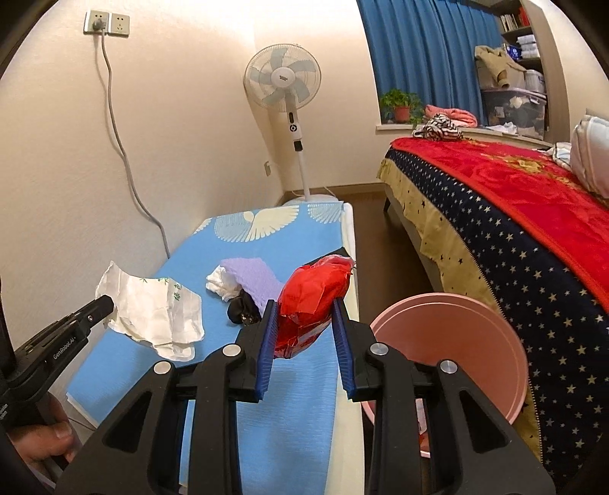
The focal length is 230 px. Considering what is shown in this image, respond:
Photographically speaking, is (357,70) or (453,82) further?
(453,82)

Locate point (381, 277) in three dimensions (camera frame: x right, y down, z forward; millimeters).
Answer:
(321, 113, 931)

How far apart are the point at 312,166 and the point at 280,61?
800 millimetres

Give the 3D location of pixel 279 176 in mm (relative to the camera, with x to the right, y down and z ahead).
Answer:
(-182, -541, 1669)

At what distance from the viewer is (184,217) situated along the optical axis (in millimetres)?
639

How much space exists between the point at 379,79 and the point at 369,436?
2.408 m

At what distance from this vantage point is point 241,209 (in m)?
1.051

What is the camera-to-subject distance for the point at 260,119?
1324mm

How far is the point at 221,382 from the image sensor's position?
0.060 metres

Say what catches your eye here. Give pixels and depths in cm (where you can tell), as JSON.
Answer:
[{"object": "pink bin", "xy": [456, 342], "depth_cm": 31.2}, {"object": "black scrap", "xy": [241, 308], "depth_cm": 32.4}, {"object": "crumpled red plastic bag", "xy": [314, 300], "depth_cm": 10.9}, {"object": "white tissue", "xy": [220, 285], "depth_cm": 40.0}, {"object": "standing fan", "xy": [294, 128], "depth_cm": 129.9}, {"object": "purple foam net", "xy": [255, 278]}]

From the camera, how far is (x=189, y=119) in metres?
0.635

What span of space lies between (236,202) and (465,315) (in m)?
0.951

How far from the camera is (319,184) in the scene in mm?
1683

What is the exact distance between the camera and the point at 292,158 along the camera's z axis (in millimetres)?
1605

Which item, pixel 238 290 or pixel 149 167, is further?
pixel 149 167

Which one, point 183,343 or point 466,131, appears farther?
point 466,131

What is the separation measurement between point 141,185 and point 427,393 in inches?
24.92

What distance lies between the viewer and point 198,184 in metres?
0.714
